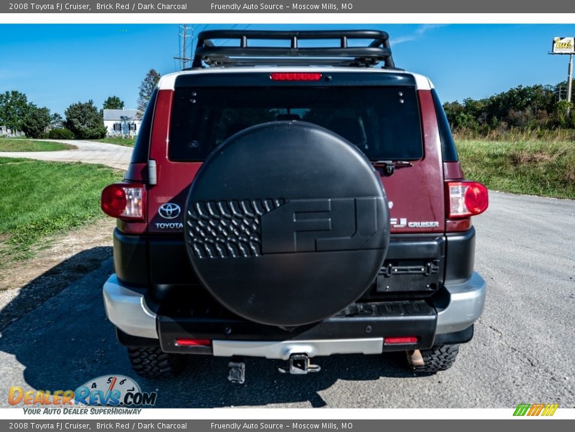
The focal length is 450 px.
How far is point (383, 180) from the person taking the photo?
8.05ft

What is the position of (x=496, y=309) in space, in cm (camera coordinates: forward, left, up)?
(426, -196, -87)

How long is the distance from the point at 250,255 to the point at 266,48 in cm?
221

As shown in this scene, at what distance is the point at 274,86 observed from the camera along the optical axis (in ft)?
8.48

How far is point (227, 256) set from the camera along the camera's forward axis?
2105 millimetres

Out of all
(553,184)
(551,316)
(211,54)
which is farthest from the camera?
(553,184)

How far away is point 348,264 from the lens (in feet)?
6.98

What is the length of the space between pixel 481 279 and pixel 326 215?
1162mm

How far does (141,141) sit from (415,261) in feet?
5.47

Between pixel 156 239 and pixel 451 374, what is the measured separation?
85.1 inches

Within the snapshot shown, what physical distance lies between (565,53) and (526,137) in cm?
5616

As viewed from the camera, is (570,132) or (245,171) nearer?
(245,171)

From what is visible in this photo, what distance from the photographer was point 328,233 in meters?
2.10

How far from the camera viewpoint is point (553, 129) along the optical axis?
916 inches

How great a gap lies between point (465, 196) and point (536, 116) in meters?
44.1

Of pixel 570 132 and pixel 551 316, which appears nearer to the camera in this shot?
pixel 551 316

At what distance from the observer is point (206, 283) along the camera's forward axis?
2.15m

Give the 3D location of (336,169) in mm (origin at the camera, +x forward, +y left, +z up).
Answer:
(2117, -228, 217)

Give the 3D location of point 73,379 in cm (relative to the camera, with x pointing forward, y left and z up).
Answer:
(305, 144, -110)

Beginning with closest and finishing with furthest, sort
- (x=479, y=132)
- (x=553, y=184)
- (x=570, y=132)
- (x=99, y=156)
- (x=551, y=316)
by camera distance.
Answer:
(x=551, y=316) < (x=553, y=184) < (x=570, y=132) < (x=479, y=132) < (x=99, y=156)

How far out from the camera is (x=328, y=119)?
2.66 m

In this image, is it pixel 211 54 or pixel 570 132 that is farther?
pixel 570 132

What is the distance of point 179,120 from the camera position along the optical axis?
101 inches
